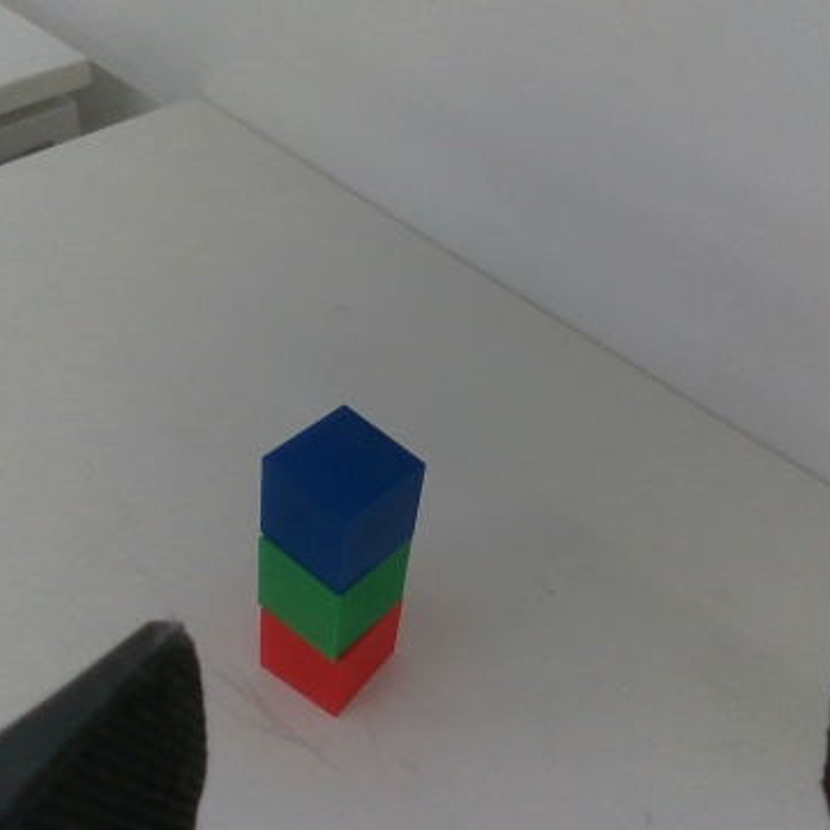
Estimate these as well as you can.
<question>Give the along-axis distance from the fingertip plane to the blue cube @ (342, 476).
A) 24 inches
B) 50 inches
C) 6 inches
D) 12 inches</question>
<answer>D</answer>
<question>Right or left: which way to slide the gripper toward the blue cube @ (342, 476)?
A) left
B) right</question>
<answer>A</answer>
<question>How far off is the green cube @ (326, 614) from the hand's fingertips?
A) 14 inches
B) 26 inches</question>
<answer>A</answer>
